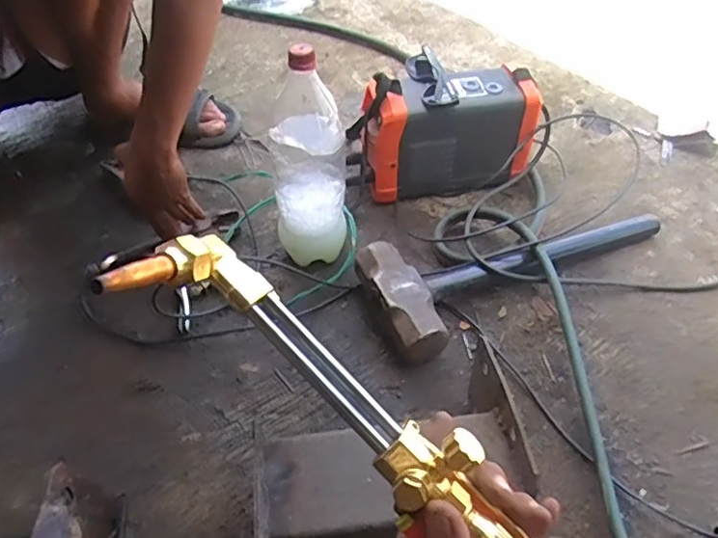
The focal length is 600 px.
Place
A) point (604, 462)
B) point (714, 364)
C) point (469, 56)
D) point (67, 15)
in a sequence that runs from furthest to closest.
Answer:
1. point (469, 56)
2. point (67, 15)
3. point (714, 364)
4. point (604, 462)

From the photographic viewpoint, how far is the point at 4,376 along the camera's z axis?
742 millimetres

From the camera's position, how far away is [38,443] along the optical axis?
660 mm

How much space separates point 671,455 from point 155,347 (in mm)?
614

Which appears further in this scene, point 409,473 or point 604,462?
point 604,462

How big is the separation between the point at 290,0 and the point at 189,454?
1011 mm

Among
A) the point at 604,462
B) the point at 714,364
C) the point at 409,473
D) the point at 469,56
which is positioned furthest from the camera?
the point at 469,56

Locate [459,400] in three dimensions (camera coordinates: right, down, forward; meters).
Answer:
(0.118, 0.154, 0.697)

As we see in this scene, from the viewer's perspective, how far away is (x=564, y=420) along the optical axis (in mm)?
671

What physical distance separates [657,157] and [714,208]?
139 mm

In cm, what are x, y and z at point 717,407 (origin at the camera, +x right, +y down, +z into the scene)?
(41.0, 15.8, 67.0)

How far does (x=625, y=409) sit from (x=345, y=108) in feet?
2.301

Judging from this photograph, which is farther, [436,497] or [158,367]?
[158,367]

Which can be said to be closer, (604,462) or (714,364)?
(604,462)

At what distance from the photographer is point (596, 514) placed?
0.595 metres

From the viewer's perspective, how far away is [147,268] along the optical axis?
29.2 centimetres

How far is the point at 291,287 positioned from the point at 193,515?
1.014 ft

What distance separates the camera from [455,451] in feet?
1.022

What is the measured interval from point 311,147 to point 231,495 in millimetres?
384

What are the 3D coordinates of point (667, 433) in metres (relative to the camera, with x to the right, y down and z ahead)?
(0.342, 0.182, 0.652)

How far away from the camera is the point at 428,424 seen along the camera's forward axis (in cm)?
37.1

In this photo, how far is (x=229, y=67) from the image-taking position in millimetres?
1150

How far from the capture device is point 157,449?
0.658 meters
